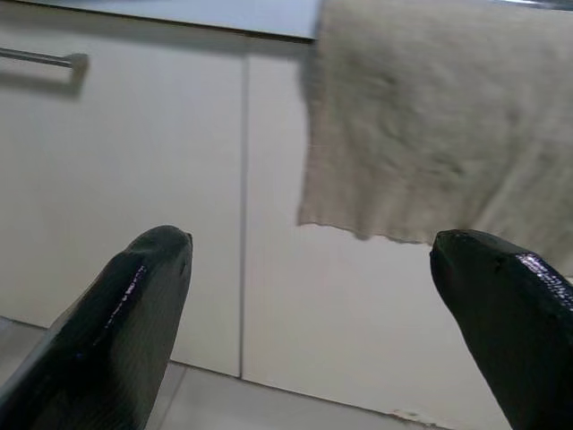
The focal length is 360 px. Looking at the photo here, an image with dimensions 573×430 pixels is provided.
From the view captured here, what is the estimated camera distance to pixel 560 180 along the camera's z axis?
358 mm

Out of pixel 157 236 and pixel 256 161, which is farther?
pixel 256 161

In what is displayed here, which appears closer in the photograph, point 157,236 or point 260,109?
point 157,236

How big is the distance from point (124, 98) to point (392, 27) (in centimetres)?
30.6

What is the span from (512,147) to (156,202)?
0.445 metres

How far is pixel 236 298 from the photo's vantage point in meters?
0.615

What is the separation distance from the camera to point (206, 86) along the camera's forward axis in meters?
0.396

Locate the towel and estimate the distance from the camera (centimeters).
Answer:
(429, 124), 34.6 centimeters

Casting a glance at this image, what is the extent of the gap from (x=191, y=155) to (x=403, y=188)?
0.263 metres

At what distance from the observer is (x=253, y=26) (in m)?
0.338

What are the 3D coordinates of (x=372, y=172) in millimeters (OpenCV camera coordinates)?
(98, -41, 401)

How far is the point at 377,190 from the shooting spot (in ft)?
1.363

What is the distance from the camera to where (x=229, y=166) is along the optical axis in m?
0.455

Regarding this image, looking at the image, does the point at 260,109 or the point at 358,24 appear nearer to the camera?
the point at 358,24

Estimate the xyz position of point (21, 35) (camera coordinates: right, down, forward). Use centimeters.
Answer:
(-29.3, -19.1, 39.5)

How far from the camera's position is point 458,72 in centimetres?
31.5

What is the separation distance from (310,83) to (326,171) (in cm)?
10.3

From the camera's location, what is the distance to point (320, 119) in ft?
1.248
